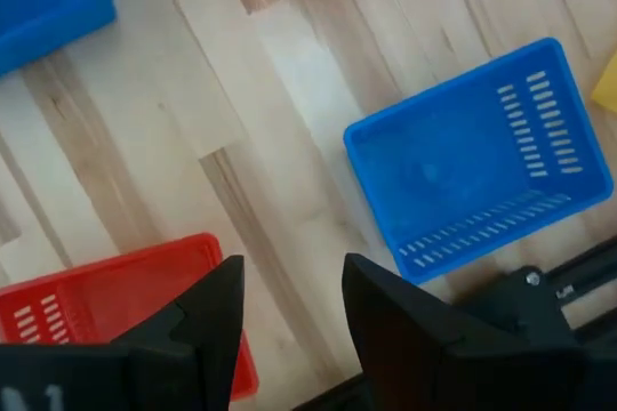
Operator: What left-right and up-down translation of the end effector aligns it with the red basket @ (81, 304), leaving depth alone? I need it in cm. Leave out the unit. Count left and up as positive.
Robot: (+15.6, -12.3)
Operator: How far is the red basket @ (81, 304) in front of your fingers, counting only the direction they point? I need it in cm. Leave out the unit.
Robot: 15.6
